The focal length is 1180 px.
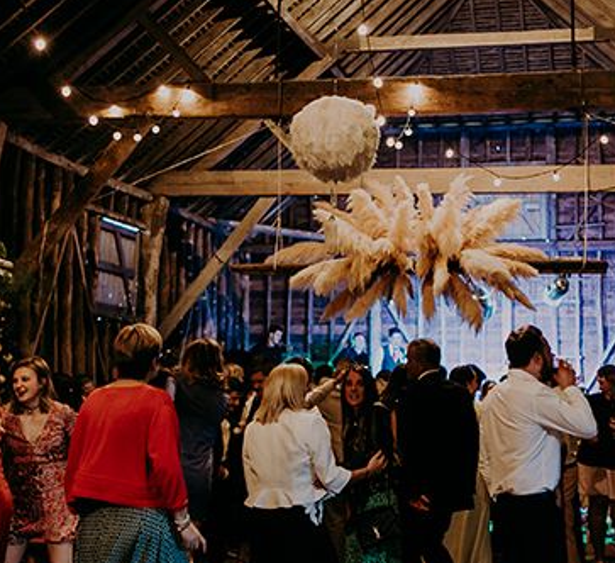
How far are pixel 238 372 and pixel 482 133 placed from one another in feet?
34.6

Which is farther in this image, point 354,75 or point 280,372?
point 354,75

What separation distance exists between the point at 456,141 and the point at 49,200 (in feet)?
26.0

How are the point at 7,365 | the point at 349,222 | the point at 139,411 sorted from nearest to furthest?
the point at 139,411, the point at 349,222, the point at 7,365

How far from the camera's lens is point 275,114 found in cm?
1117

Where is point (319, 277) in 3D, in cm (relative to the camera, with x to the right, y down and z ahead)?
(7, -3, 664)

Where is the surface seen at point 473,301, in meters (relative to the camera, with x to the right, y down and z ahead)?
(0.93, 0.11, 6.62)

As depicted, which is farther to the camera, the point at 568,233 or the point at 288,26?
the point at 568,233

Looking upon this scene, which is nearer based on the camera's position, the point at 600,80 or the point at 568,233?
the point at 600,80

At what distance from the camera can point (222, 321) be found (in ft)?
62.3

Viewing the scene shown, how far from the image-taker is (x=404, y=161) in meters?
19.2

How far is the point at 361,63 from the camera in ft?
55.7

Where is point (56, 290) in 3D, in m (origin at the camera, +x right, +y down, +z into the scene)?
(-2.74, 0.09, 13.29)

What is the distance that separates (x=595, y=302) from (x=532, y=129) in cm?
291

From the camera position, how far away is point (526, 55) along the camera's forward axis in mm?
17119

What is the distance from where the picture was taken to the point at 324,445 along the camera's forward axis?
16.7 ft

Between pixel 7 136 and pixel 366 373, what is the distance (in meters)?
7.04

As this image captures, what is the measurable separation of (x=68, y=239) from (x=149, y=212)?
2589 mm

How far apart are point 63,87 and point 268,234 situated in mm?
8530

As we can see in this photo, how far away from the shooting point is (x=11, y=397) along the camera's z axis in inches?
391

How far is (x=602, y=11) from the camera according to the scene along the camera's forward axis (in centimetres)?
1354

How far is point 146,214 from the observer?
1596 cm

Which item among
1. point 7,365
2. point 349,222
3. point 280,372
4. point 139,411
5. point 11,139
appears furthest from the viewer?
point 11,139
